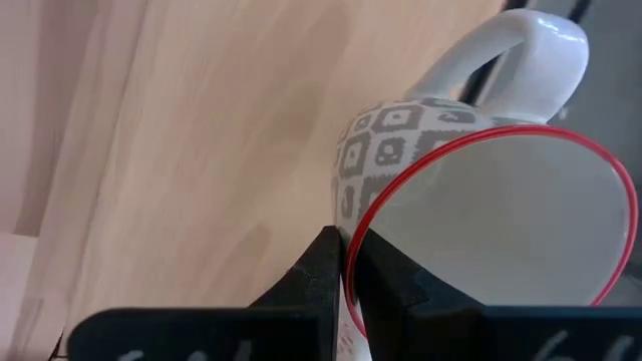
the patterned white mug near (482, 201) z-depth ... 11.6 centimeters
closest to lens, pixel (348, 271) or pixel (421, 71) ... pixel (348, 271)
range to pixel (224, 301) ... 24.2 centimeters
